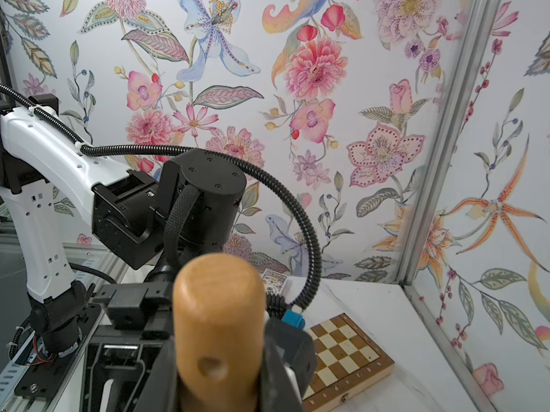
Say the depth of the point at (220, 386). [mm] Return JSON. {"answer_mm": 73}
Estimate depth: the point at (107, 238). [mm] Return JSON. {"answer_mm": 259}
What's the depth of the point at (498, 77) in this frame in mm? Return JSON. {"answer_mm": 647}
